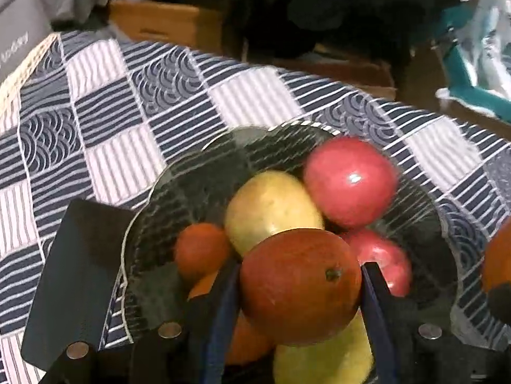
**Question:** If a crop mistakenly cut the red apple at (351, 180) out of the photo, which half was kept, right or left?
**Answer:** left

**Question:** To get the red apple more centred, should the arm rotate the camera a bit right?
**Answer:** yes

